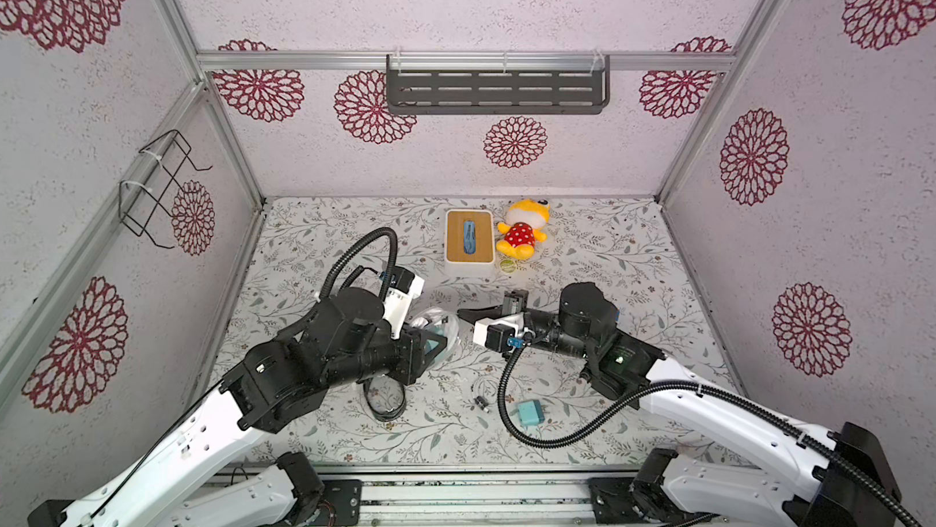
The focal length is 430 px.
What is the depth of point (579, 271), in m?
1.083
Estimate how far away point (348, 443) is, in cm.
82.3
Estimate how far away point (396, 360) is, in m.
0.559
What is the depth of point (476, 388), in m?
0.878
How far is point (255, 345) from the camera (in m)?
0.474
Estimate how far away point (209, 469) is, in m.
0.433
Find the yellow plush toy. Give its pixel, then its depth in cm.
(519, 230), 108.3 cm
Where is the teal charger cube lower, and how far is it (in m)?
(530, 412), 0.844 m
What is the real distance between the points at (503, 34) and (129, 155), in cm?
76.9
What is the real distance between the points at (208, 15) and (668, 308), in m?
1.204
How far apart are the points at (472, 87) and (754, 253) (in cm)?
71.6
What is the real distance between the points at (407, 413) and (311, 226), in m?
0.578
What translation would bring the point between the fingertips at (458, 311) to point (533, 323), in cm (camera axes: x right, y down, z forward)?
10.5, 0.6, -6.2
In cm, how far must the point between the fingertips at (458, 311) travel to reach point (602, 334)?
22.2
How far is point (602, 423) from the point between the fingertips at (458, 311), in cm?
25.7
